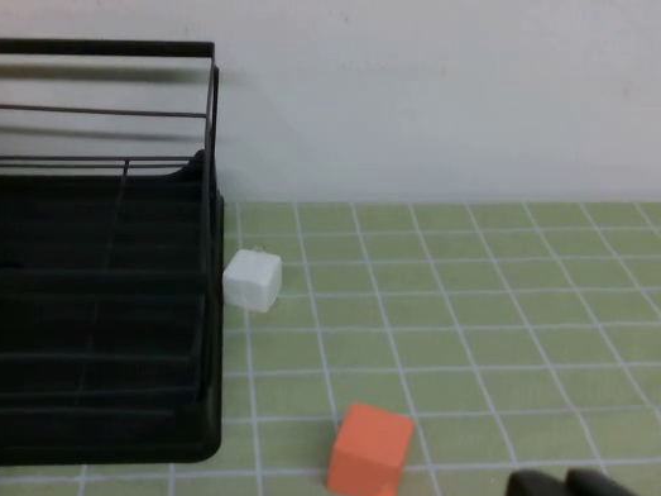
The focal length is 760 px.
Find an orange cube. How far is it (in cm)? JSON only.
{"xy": [370, 453], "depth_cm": 40.4}
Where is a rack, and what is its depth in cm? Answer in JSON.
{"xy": [81, 52], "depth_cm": 57.2}
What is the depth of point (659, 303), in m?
0.566
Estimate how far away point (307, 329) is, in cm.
52.6
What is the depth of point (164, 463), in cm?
43.4
